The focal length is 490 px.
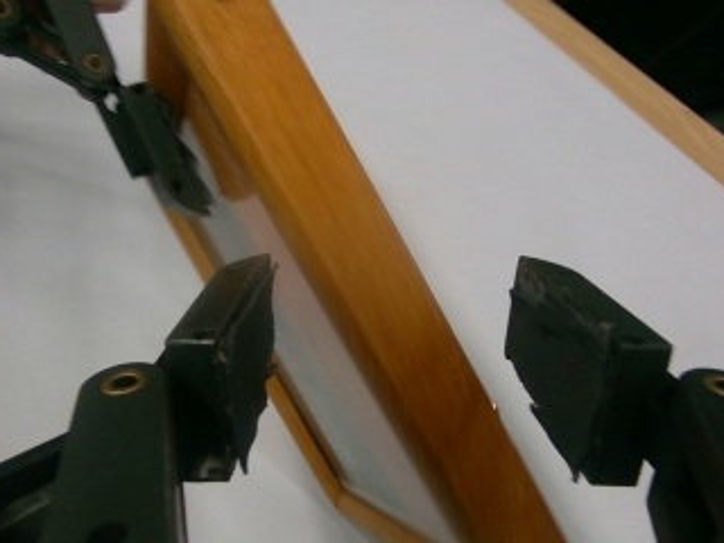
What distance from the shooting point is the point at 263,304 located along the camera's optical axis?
0.087 meters

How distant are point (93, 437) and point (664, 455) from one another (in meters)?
0.073

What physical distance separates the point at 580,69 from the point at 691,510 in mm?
488

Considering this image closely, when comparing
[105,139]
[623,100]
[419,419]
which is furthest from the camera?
[623,100]

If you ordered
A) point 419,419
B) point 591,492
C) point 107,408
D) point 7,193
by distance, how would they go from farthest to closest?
1. point 7,193
2. point 591,492
3. point 419,419
4. point 107,408

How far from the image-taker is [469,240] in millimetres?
315

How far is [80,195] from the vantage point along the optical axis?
30.1 cm

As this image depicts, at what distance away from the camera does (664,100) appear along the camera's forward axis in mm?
481

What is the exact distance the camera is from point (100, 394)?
0.063 meters

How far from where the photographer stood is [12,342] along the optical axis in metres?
0.237

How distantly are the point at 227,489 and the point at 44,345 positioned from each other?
0.120 m

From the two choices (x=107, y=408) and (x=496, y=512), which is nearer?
(x=107, y=408)

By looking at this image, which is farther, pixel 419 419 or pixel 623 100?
pixel 623 100

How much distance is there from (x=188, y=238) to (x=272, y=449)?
4.80 inches

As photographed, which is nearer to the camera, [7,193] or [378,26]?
[7,193]

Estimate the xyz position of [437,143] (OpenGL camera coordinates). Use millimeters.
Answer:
(56, 96, -371)

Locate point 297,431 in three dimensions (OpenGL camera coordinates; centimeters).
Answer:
(-2.9, -7.1, -21.7)

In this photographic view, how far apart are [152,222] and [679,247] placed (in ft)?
1.119

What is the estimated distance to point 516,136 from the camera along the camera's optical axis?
1.275ft

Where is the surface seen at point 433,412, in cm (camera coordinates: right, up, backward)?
(1.3, -2.5, -8.9)

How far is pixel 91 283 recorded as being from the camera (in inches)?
10.39

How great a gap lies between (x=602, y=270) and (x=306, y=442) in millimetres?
215

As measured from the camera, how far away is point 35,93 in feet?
1.164
